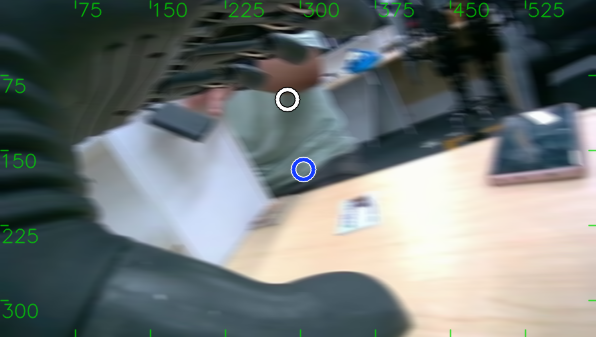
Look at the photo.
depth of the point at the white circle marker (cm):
83
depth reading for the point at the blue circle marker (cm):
85
